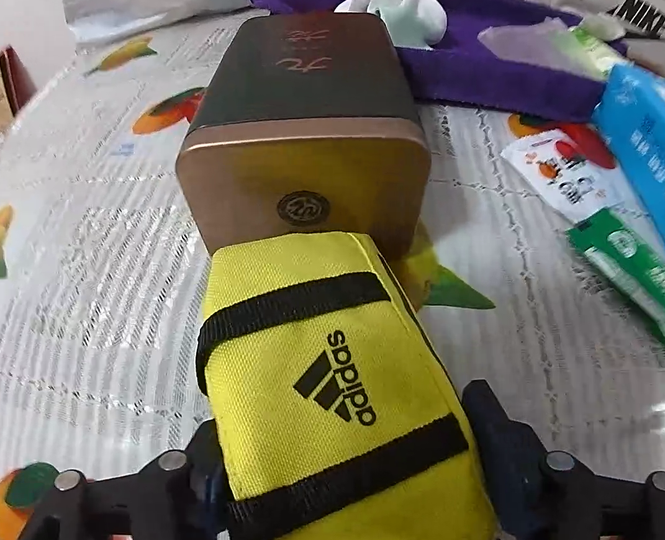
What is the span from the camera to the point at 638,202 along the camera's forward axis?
17.9cm

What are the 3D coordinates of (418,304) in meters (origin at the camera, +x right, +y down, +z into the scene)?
(0.033, 0.013, 0.144)

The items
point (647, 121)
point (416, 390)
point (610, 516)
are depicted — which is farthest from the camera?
point (647, 121)

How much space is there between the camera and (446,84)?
0.669 feet

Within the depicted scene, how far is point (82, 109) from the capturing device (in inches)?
9.58

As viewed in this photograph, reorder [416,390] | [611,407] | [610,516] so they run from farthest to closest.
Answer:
[611,407] > [416,390] > [610,516]

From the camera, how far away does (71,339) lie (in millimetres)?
135

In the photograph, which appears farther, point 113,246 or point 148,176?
point 148,176

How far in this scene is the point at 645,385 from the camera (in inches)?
4.62

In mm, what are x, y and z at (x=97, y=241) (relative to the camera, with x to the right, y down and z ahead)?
(-118, -16, 164)

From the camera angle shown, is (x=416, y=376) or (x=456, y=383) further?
(x=456, y=383)

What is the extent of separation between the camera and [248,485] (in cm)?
7.3

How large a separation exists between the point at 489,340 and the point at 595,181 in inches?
5.24

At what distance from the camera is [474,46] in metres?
0.276

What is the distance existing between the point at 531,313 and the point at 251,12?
39.0 centimetres

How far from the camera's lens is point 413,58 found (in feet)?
0.632

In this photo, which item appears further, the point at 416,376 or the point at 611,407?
the point at 611,407

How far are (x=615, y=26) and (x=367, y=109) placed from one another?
0.326 m

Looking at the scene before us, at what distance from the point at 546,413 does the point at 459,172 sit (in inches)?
4.94

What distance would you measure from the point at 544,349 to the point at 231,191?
0.422 ft

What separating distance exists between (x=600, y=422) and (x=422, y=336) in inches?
3.43

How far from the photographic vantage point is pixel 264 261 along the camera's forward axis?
11.2cm

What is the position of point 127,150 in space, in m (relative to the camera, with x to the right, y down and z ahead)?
(-0.128, -0.074, 0.204)
